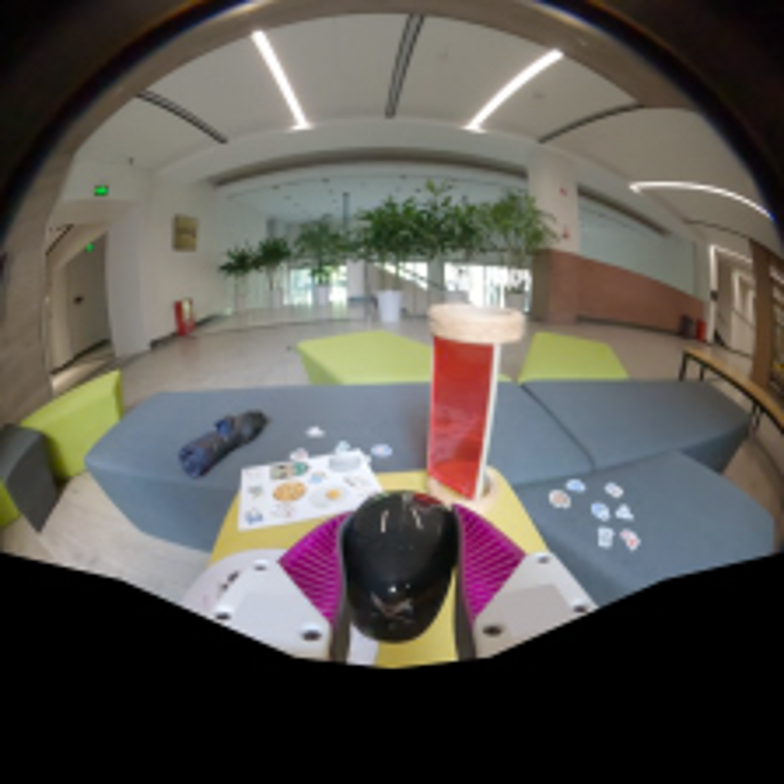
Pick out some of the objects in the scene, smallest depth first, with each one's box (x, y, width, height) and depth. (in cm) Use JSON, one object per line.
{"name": "small round sticker", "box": [550, 490, 20, 18], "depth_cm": 43.5}
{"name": "dark blue folded umbrella", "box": [178, 413, 88, 67], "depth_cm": 57.2}
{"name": "lime green ottoman", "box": [518, 332, 108, 50], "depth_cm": 116.4}
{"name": "lime green ottoman", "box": [298, 332, 132, 53], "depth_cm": 116.4}
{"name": "green potted plant", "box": [483, 192, 73, 116], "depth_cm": 348.3}
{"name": "white plant pot", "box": [374, 290, 28, 32], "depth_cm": 374.5}
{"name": "framed wall picture", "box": [172, 217, 28, 35], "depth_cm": 376.2}
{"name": "red fire extinguisher box", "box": [175, 298, 21, 38], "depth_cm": 400.9}
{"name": "white plant pot", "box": [504, 290, 21, 22], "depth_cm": 411.7}
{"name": "green potted plant", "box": [217, 242, 39, 70], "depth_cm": 523.2}
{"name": "green potted plant", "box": [252, 238, 38, 70], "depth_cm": 526.1}
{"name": "green potted plant", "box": [294, 220, 52, 84], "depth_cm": 529.2}

